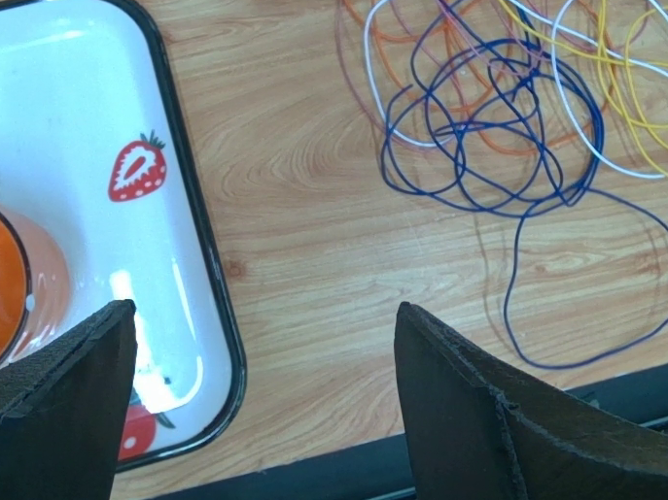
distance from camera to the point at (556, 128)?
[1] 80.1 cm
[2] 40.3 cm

[2] 40.3 cm

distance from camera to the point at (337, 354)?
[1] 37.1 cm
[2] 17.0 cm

[1] 37.1 cm

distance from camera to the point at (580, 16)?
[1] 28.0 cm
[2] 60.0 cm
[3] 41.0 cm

[3] 41.0 cm

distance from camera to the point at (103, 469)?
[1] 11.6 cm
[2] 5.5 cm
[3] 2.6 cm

[1] 11.6 cm

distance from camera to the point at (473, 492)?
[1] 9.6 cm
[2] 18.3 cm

[1] 9.6 cm

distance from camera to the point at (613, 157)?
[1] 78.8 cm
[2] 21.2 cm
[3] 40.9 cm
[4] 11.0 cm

[3] 40.9 cm

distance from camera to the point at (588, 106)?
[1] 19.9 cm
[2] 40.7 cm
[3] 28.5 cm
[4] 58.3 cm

[2] 40.7 cm

